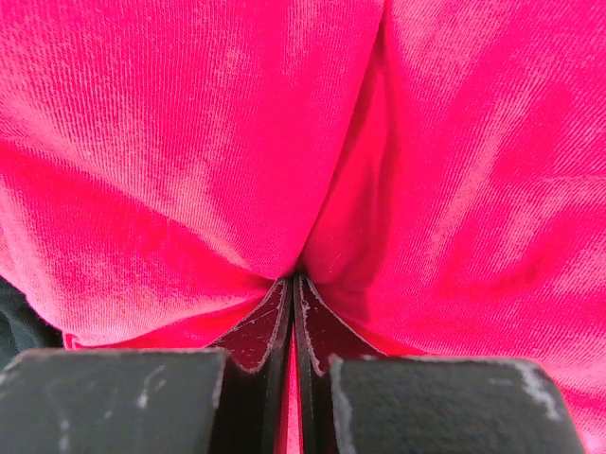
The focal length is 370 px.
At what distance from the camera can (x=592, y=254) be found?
3.70 inches

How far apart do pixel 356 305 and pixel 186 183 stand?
7.2 centimetres

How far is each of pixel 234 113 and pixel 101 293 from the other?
7.9 centimetres

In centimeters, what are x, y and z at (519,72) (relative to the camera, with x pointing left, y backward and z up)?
(-4.8, -8.1, 3.5)

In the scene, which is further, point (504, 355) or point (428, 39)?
point (504, 355)

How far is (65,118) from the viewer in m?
0.089

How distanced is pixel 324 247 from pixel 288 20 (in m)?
0.072

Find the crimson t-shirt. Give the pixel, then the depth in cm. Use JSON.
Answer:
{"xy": [189, 142], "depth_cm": 9.6}

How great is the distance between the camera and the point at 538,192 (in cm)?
9.3

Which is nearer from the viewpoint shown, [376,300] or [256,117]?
[256,117]

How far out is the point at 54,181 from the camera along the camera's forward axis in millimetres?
108

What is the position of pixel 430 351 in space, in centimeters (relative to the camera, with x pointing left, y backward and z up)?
(-4.4, -12.8, -4.2)

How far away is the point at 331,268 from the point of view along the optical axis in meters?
0.135

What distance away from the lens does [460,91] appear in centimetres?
8.8

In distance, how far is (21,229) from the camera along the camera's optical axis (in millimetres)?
113

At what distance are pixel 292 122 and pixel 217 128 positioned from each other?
0.065ft

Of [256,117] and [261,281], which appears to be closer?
[256,117]

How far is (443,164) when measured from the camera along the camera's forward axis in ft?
0.318
